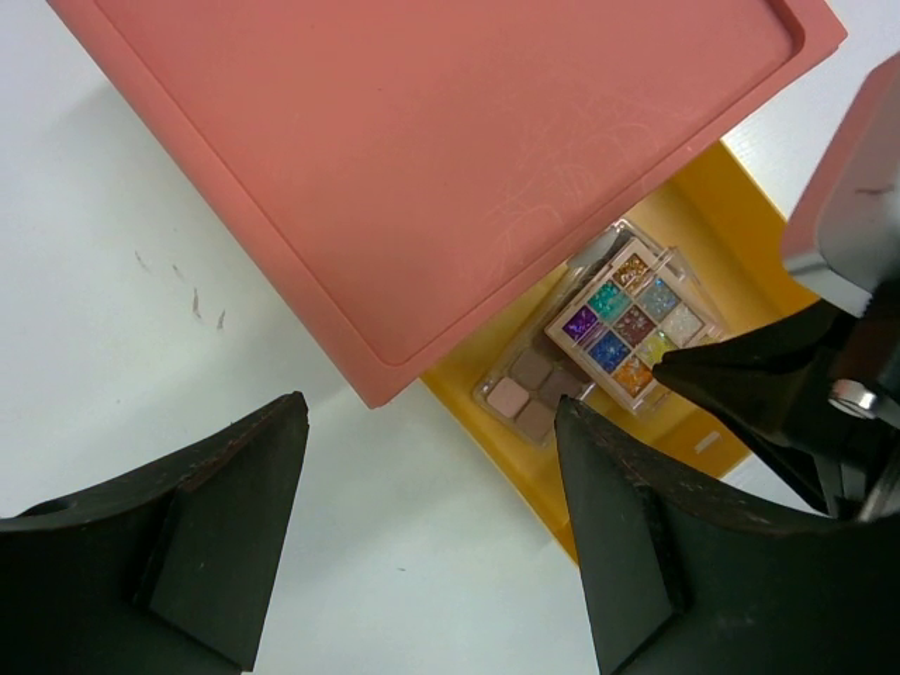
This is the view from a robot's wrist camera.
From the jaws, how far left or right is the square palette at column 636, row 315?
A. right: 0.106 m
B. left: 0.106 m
A.
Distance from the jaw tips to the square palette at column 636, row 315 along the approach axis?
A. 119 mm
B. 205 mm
A.
